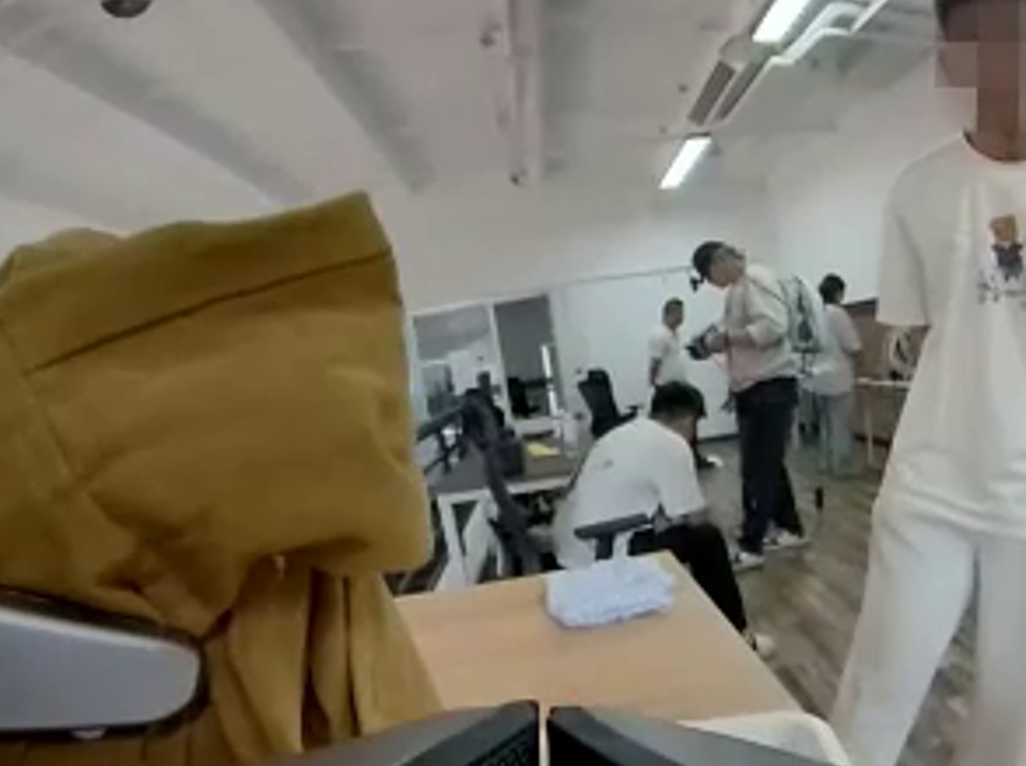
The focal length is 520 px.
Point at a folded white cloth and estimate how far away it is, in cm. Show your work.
Position in the image: (607, 585)
Opposite edges: (546, 604), (670, 579)
Size in the image = sqrt((670 - 546)**2 + (604 - 579)**2) = 126 px
Real size ~ 22.2 cm
Distance from the camera = focal length * real size / size in the image = 520 * 22.2 / 126 = 91.6 cm
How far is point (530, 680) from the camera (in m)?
0.731
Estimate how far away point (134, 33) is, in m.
2.079
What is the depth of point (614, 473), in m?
1.687
